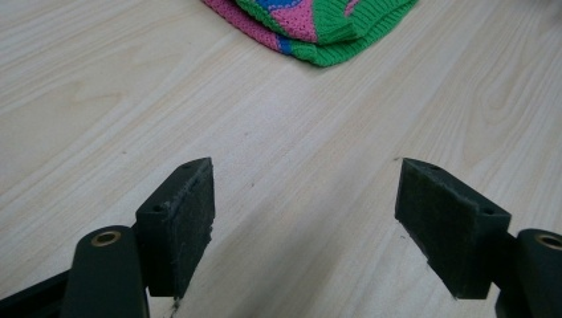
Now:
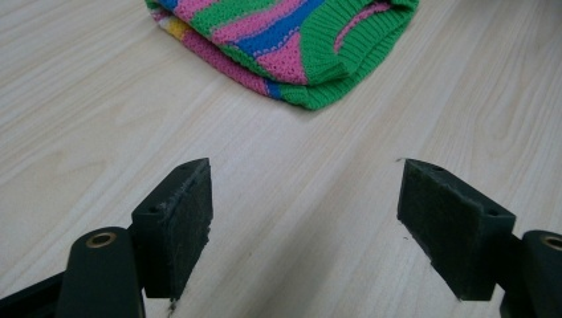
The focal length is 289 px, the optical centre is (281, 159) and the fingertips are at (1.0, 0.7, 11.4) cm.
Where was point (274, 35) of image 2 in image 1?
out of view
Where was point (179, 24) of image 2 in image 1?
out of view
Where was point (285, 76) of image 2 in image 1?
[297, 31]
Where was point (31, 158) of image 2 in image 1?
[51, 85]
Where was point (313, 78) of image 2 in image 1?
[323, 37]
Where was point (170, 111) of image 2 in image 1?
[185, 57]
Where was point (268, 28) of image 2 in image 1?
out of view
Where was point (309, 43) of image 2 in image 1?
[321, 5]
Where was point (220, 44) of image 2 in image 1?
out of view
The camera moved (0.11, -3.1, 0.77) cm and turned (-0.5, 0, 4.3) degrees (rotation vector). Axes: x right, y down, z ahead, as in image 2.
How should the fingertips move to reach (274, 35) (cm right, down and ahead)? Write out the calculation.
Same point in image 1: out of view, so can't triangulate
Depth by eye ≈ 17.2 cm
Right of the camera = (x − centre x) × depth / focal length = (274 − 281) × 17.2 / 289 = -0.4 cm
Down from the camera = (y − centre y) × depth / focal length = (35 − 159) × 17.2 / 289 = -7.4 cm
From the fingertips = (right, down, depth) − fingertips = (-0.4, -7.4, 17.2) − (1.0, 0.7, 11.4) = (-1.4, -8.1, 5.8) cm
Between the fingers? no
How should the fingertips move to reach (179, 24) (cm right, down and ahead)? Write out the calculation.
Same point in image 1: out of view, so can't triangulate
Depth by eye ≈ 18.2 cm
Right of the camera = (x − centre x) × depth / focal length = (179 − 281) × 18.2 / 289 = -6.4 cm
Down from the camera = (y − centre y) × depth / focal length = (24 − 159) × 18.2 / 289 = -8.5 cm
From the fingertips = (right, down, depth) − fingertips = (-6.4, -8.5, 18.2) − (1.0, 0.7, 11.4) = (-7.4, -9.2, 6.8) cm
Between the fingers? no
